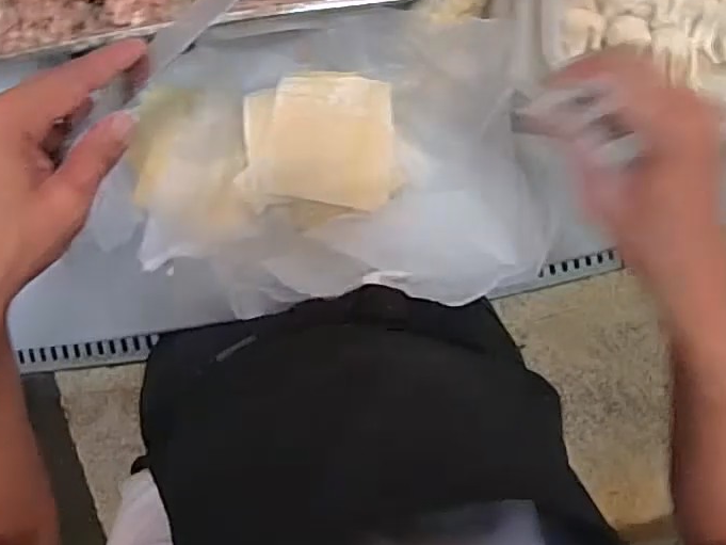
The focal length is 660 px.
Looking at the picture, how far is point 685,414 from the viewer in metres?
0.333

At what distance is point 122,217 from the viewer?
479mm

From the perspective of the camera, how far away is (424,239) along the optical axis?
497mm

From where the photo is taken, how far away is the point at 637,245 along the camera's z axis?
0.284m

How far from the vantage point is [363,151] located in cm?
45.1

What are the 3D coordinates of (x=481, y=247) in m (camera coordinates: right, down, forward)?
(0.087, -0.018, 0.480)

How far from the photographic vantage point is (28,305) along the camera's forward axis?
1.700ft

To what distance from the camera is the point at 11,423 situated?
0.291m

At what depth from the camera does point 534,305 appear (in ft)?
4.763

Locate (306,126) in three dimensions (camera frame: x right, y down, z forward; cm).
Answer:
(-3.9, -10.1, 44.4)

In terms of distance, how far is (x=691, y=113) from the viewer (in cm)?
26.0
